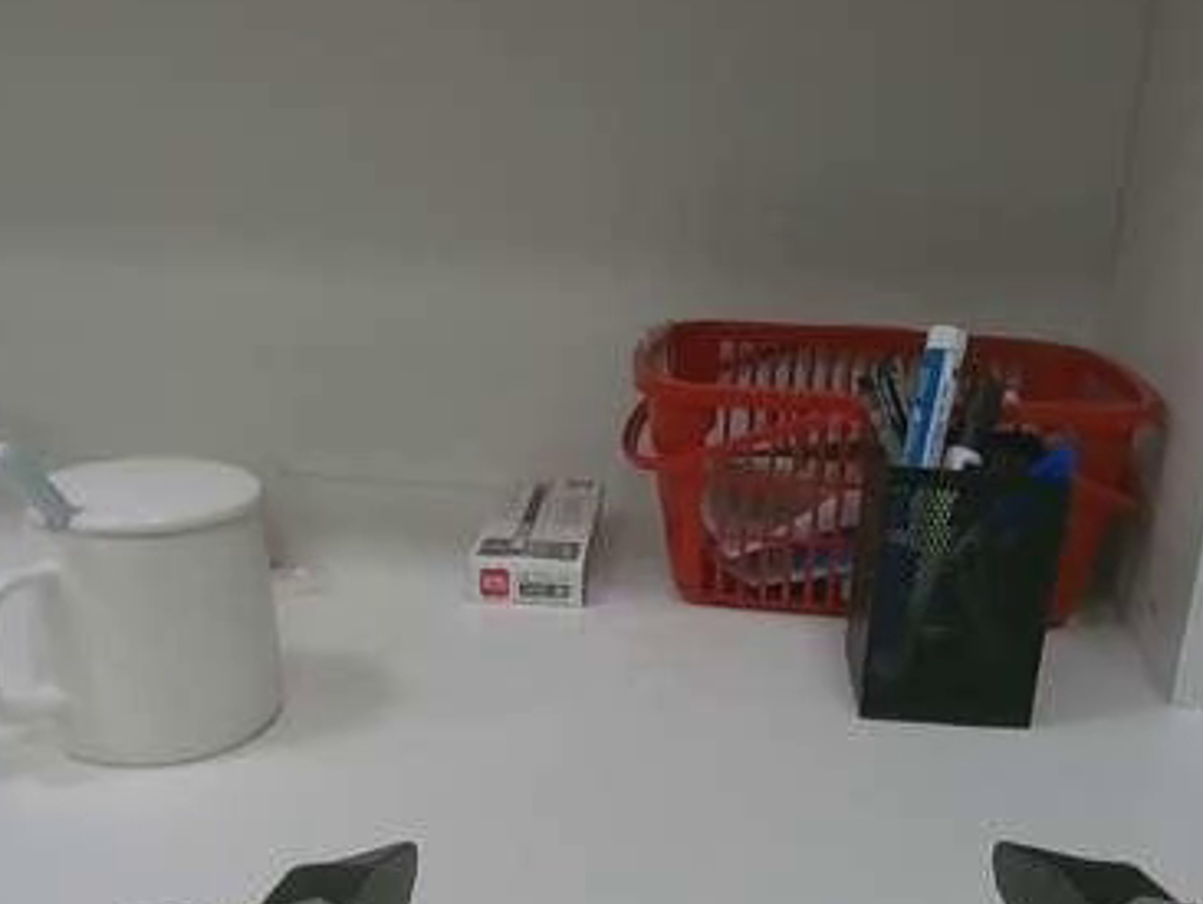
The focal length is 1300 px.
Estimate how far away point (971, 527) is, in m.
0.513
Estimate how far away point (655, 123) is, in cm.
73.0
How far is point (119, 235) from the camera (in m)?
0.788
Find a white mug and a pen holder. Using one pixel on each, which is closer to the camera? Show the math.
White mug: pixel (152, 590), depth ~ 46.1 cm
Pen holder: pixel (954, 540), depth ~ 51.6 cm
Depths: 46.1 < 51.6
Closer: white mug
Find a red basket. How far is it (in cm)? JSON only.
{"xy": [751, 409], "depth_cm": 58.9}
